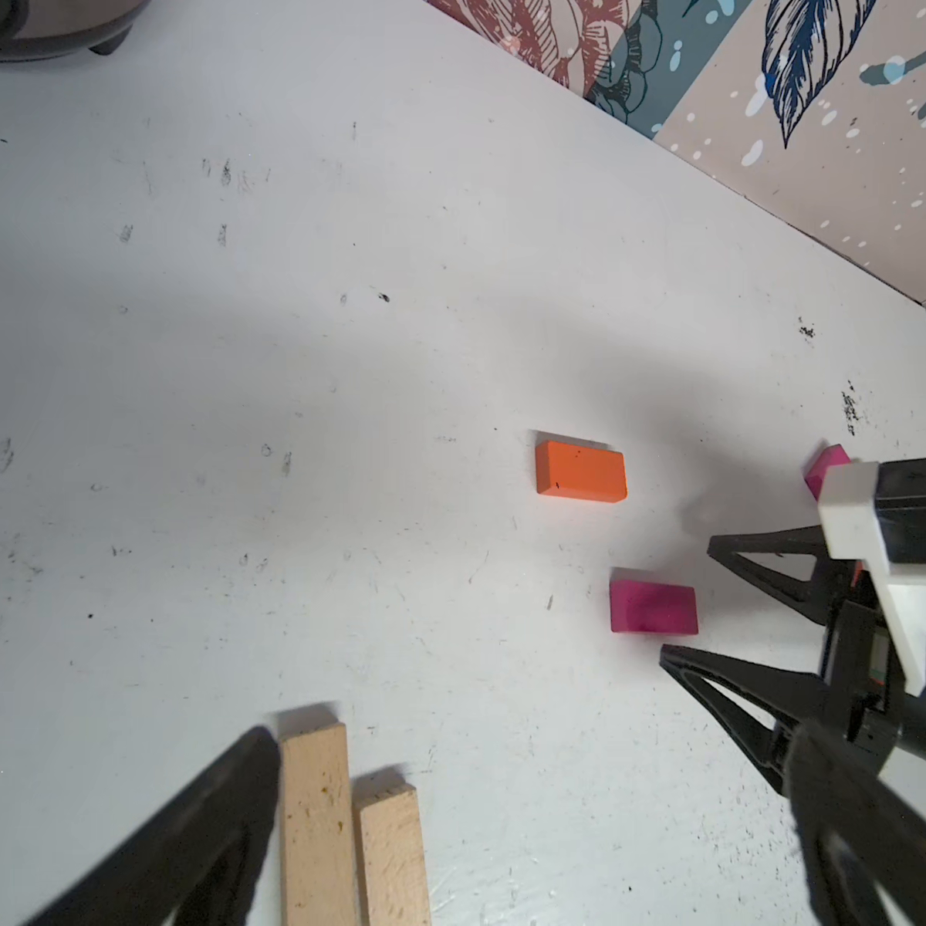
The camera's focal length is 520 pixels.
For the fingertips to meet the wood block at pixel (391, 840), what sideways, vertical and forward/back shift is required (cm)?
Left by 5.7 cm, down by 14.3 cm, forward by 6.2 cm.
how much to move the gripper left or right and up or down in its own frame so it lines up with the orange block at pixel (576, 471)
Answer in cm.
Right by 2.9 cm, down by 6.6 cm.
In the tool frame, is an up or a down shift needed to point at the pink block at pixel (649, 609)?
Down.
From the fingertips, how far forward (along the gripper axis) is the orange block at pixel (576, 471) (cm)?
21.8 cm.
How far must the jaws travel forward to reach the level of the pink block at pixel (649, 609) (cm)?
18.1 cm.
